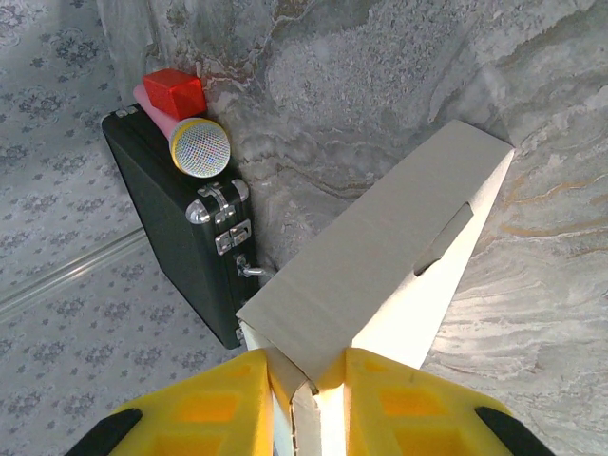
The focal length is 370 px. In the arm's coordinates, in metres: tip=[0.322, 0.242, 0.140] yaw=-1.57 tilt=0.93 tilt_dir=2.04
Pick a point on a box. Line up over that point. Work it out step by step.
Box: at (372, 284)
Where the gripper would land: (393, 296)
Error right in the picture ≈ -0.004 m
Error up in the picture ≈ 0.007 m
Picture right, in the arm's axes = (cos(yaw), sin(yaw)) = (cos(-1.57), sin(-1.57)) = (0.001, -1.000)
Picture up, in the arm's axes = (-sin(yaw), cos(yaw)) = (1.000, 0.001)
Move = error right · picture right + error up · picture up = -0.004 · (0.001, -1.000) + 0.007 · (1.000, 0.001) = (0.007, 0.004) m
Target = tip + move = (0.322, 0.242) + (0.007, 0.004) = (0.329, 0.246) m
Distance to move = √(0.007² + 0.004²) = 0.008 m
Lined up before the move (within 0.02 m)? 0.008 < 0.02, so yes
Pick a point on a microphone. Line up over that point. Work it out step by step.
Microphone: at (199, 144)
Where the gripper would land: (393, 296)
Error right in the picture ≈ -0.233 m
Error up in the picture ≈ -0.084 m (measured in the arm's xy plane; from this camera angle, the point appears above the landing spot)
Picture right, in the arm's axes = (cos(yaw), sin(yaw)) = (cos(-1.57), sin(-1.57)) = (0.001, -1.000)
Picture up, in the arm's axes = (-sin(yaw), cos(yaw)) = (1.000, 0.001)
Move = error right · picture right + error up · picture up = -0.233 · (0.001, -1.000) + (-0.084) · (1.000, 0.001) = (-0.084, 0.233) m
Target = tip + move = (0.322, 0.242) + (-0.084, 0.233) = (0.238, 0.475) m
Distance to move = √((-0.084)² + 0.233²) = 0.248 m
Lined up before the move (within 0.02 m)? 0.248 ≥ 0.02, so no
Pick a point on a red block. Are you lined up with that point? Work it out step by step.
Red block: at (174, 90)
Where the gripper would land: (393, 296)
Error right in the picture ≈ -0.274 m
Error up in the picture ≈ -0.053 m (measured in the arm's xy plane; from this camera angle, the point appears above the landing spot)
Picture right, in the arm's axes = (cos(yaw), sin(yaw)) = (cos(-1.57), sin(-1.57)) = (0.001, -1.000)
Picture up, in the arm's axes = (-sin(yaw), cos(yaw)) = (1.000, 0.001)
Move = error right · picture right + error up · picture up = -0.274 · (0.001, -1.000) + (-0.053) · (1.000, 0.001) = (-0.053, 0.274) m
Target = tip + move = (0.322, 0.242) + (-0.053, 0.274) = (0.269, 0.516) m
Distance to move = √((-0.053)² + 0.274²) = 0.279 m
Lined up (within 0.02 m)? 0.279 ≥ 0.02, so no
